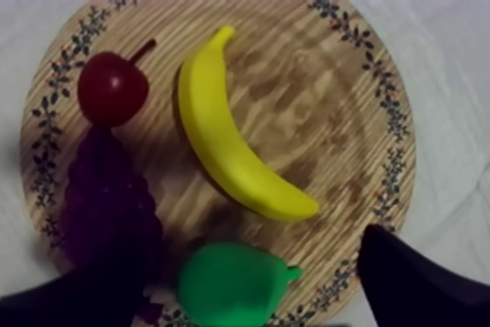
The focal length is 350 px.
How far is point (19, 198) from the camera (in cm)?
23.9
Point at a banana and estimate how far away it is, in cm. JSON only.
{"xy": [234, 145], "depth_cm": 23.8}
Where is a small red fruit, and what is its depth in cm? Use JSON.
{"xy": [111, 88], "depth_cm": 21.2}
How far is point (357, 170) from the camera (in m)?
0.289
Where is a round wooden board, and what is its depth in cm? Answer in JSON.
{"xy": [353, 119], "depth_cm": 28.6}
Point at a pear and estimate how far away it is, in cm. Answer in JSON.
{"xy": [230, 284], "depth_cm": 21.9}
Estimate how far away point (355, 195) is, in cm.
28.8
